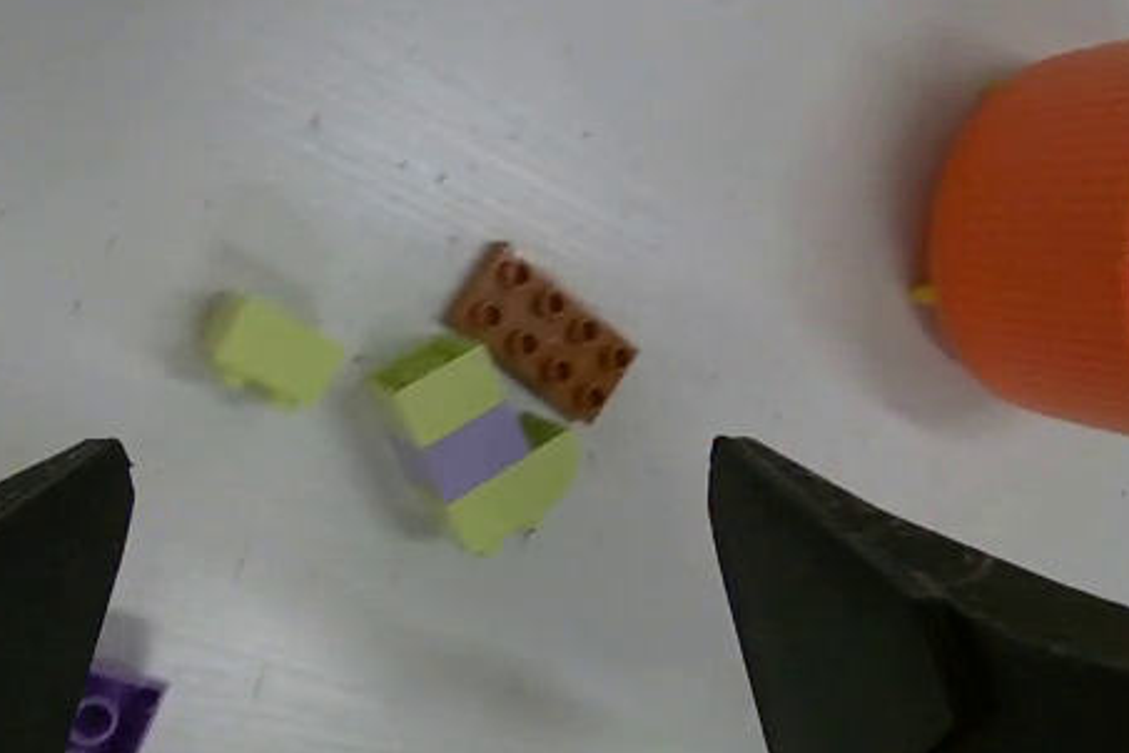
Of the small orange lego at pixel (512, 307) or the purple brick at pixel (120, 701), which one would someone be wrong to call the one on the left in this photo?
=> the small orange lego
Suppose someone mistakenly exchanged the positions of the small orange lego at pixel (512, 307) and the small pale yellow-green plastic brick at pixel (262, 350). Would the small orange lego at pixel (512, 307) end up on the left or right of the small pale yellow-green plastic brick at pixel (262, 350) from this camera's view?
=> left
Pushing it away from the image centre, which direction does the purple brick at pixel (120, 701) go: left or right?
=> left
